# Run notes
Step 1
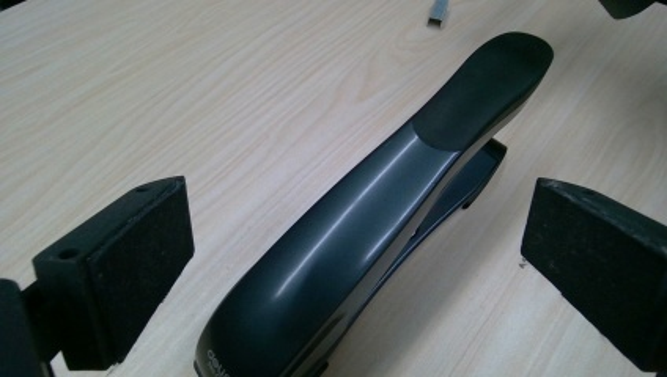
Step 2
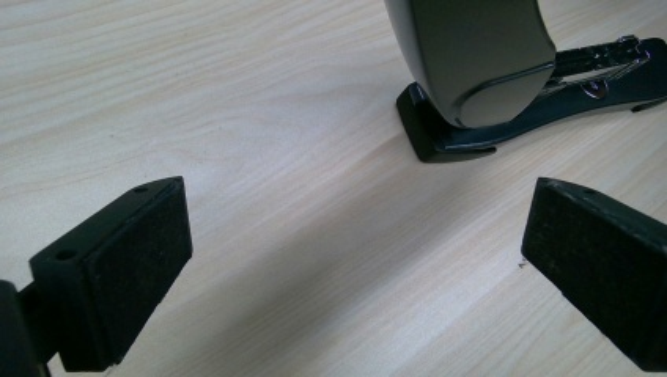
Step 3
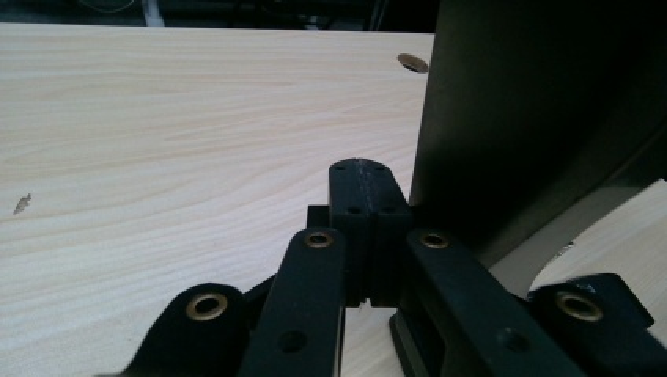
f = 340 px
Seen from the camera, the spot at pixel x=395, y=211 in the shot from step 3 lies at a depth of 0.087 m.
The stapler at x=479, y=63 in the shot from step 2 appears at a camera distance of 0.104 m.
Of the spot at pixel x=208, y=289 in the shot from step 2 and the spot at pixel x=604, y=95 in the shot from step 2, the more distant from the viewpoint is the spot at pixel x=604, y=95 in the shot from step 2.
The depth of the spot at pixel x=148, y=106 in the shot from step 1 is 0.279 m.
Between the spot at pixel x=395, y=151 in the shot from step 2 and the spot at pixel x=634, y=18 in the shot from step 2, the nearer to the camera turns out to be the spot at pixel x=395, y=151 in the shot from step 2.
